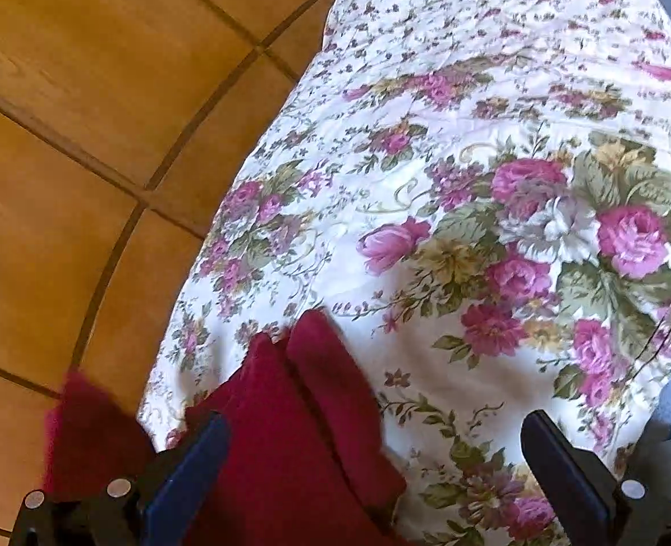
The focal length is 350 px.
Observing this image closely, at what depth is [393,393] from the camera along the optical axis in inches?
9.09

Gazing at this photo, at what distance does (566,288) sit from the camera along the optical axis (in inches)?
7.62

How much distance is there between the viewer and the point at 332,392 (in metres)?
0.235

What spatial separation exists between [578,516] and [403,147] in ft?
1.232

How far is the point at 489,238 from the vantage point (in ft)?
0.796

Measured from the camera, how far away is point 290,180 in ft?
1.665

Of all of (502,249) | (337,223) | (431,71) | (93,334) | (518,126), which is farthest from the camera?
(93,334)

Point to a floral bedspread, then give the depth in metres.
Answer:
(489, 231), 0.245 metres

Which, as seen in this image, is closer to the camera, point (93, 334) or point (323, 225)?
point (323, 225)

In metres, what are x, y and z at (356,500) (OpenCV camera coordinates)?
(0.009, 0.129, 0.170)

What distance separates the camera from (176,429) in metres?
0.405

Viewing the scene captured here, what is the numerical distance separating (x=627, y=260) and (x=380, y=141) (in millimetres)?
309

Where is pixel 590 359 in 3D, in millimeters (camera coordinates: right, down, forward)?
(164, 52, 179)

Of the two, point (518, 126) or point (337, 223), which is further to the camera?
point (337, 223)

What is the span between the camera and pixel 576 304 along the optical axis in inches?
7.42

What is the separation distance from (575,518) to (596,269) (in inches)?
7.55

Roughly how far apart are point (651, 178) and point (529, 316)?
0.488 ft

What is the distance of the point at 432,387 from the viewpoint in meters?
0.217
